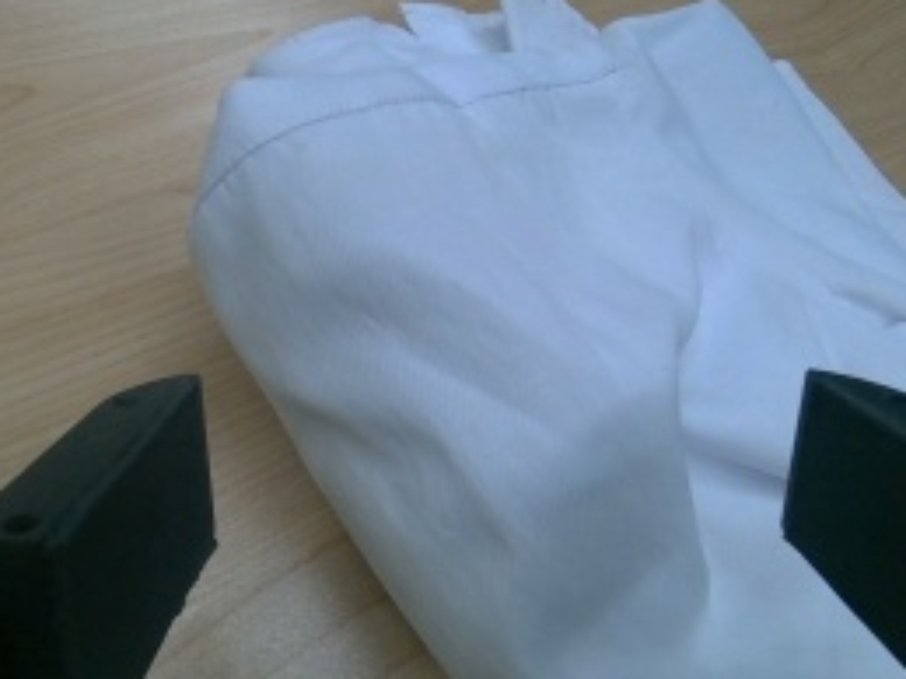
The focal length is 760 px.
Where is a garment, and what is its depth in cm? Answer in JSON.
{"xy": [554, 386], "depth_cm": 11.4}
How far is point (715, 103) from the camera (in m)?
0.200
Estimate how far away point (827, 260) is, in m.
0.175
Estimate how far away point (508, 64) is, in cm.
16.9
